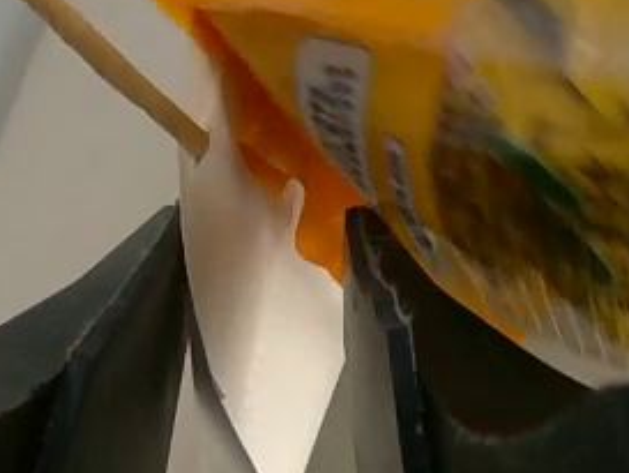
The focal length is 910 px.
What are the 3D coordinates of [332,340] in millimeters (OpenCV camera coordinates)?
(3, 18, 166)

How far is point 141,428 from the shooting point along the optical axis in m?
0.108

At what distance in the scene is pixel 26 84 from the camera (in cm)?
36.2

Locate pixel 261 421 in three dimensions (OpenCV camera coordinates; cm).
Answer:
(-0.9, 3.1, 15.9)

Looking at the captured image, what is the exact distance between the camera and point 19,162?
0.336 m

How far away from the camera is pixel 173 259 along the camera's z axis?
128 millimetres

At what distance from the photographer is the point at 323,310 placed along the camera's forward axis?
166mm

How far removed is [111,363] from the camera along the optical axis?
0.091m

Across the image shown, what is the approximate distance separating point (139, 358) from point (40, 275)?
19.1cm

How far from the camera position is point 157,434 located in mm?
119

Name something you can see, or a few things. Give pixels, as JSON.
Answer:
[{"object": "paper wall", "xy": [259, 344]}]

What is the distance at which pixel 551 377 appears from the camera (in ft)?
0.272
